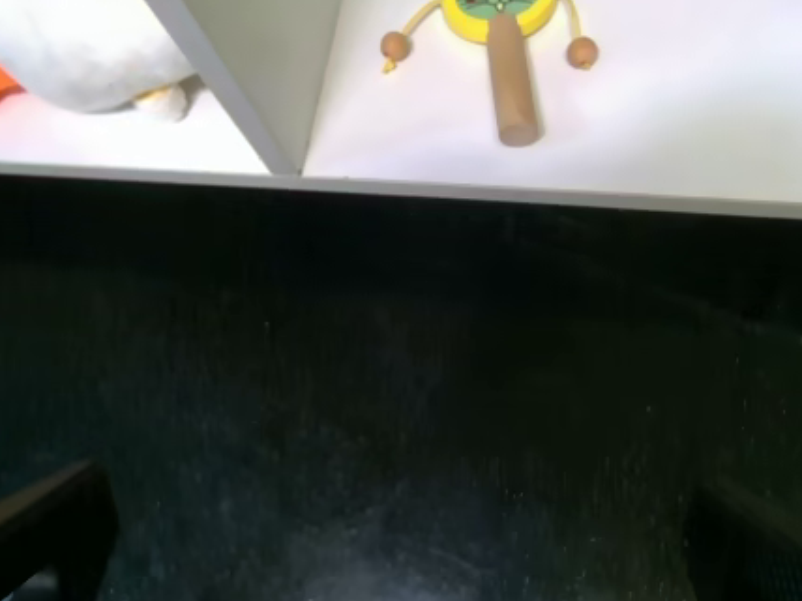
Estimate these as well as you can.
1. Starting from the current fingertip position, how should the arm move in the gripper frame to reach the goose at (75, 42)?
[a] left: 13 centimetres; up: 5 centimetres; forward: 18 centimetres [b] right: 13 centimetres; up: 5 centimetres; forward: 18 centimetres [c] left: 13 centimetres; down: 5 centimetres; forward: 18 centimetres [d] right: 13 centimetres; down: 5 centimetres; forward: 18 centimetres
[a]
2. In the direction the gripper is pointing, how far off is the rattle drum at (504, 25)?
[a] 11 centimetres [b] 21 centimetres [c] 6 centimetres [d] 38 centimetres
[b]
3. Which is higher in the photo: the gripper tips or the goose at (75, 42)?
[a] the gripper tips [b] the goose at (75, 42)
[b]
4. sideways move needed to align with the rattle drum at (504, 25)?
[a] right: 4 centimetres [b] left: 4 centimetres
[a]
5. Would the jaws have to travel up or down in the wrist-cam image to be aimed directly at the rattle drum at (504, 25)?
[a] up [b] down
[a]
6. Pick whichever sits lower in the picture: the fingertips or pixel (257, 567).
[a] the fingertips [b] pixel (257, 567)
[b]
